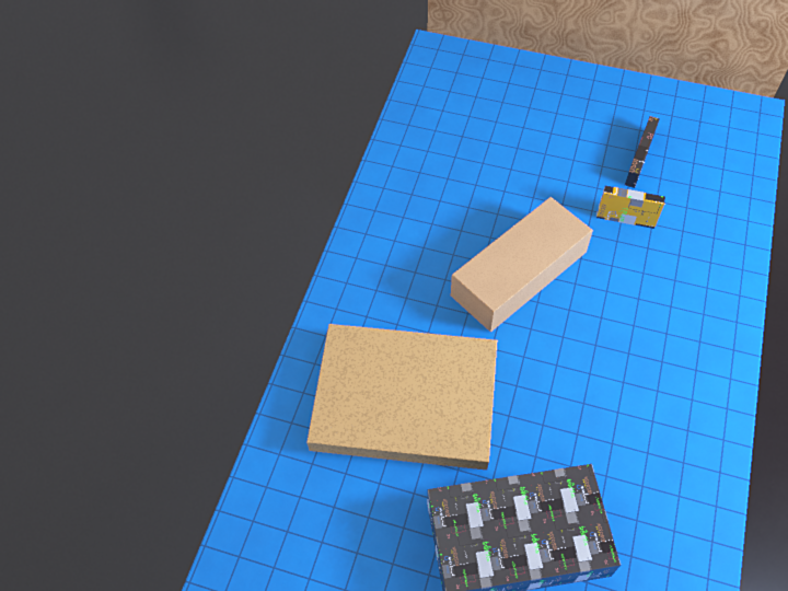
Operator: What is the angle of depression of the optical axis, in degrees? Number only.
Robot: 59
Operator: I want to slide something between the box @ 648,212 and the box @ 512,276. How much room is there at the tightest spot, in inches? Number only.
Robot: 2.0
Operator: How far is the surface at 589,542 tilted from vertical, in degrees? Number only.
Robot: 90
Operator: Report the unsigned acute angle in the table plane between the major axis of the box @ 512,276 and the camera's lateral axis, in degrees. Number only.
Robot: 42
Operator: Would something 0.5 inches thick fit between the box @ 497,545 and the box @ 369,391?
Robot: Yes
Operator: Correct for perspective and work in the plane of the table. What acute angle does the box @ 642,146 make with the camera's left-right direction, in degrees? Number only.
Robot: 67
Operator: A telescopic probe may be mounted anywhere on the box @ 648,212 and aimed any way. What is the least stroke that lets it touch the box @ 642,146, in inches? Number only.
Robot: 1.9
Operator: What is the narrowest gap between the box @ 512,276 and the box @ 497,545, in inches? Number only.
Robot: 7.9
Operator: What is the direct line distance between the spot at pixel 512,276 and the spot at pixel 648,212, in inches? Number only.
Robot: 8.5
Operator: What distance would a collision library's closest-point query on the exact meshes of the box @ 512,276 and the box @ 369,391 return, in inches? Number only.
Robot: 1.0
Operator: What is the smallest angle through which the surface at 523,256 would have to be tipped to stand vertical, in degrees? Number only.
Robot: 90
